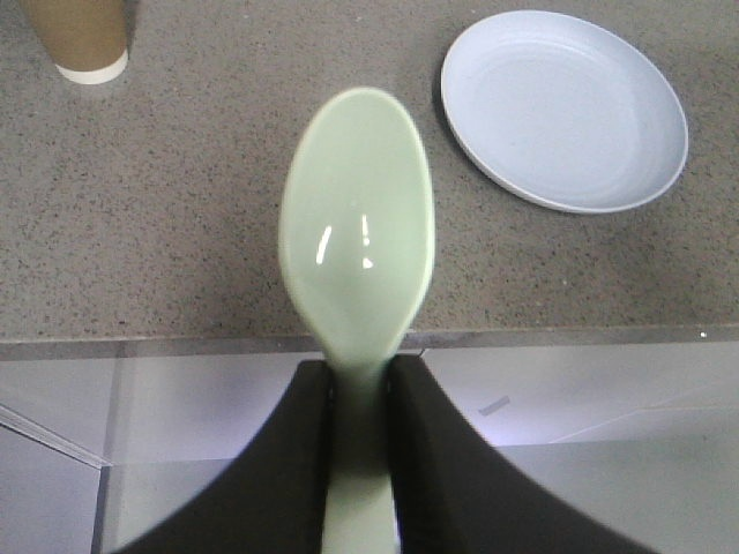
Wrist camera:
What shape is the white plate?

The white plate is round.

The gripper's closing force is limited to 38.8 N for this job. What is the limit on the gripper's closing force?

The gripper's closing force is limited to 38.8 N.

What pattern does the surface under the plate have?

It has a fine speckled pattern.

For point <345, 73> and point <419, 376>, whose distance to the camera is larger?

point <345, 73>

I'd like the distance from the camera to point <22, 34>. In inches, please. Leave out the unit.

19.3

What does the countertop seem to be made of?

The countertop seems to be made of stone or a stone-like material.

depth of the countertop @ <173, 208> relative to the spoon @ <357, 219>, how much more
In inches, please. Leave out the unit.

12.0

